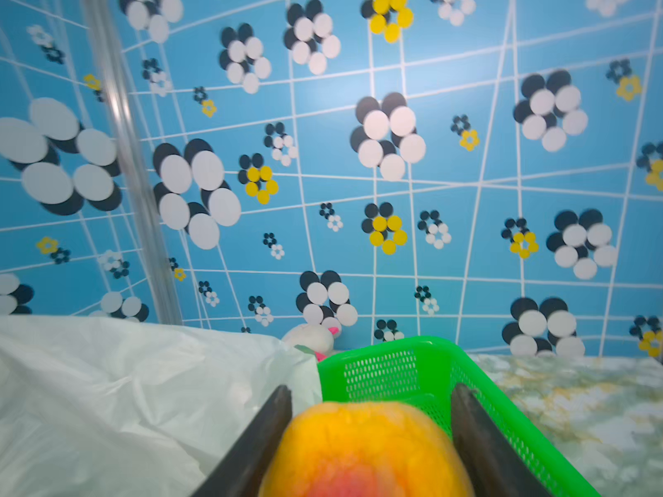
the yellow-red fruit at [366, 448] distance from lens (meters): 0.07
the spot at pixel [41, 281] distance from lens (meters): 0.63
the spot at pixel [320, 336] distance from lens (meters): 0.62
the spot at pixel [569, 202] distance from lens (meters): 0.49
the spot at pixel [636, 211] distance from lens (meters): 0.45
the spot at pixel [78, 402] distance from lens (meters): 0.23
